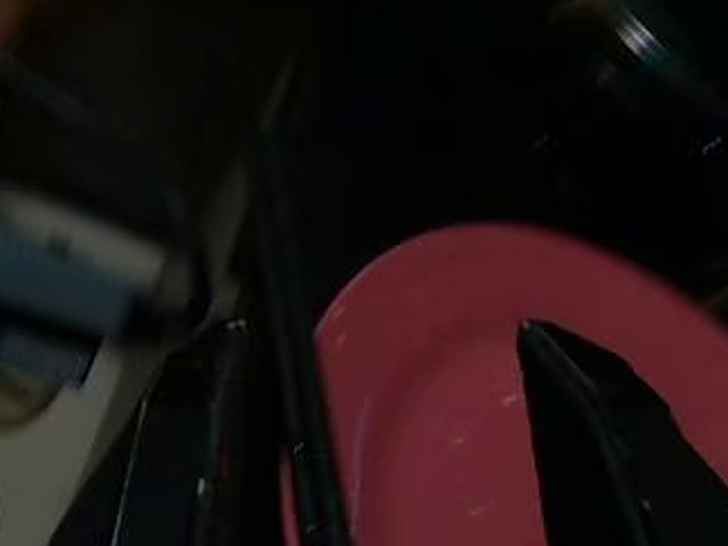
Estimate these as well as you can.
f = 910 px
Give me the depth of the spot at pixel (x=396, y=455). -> 230 millimetres
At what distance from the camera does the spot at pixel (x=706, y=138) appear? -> 441 millimetres
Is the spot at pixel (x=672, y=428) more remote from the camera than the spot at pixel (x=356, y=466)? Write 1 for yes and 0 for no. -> 0
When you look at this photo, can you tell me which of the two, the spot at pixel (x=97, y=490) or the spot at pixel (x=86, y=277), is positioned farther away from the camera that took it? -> the spot at pixel (x=86, y=277)
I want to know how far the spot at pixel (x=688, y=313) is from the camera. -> 321 millimetres
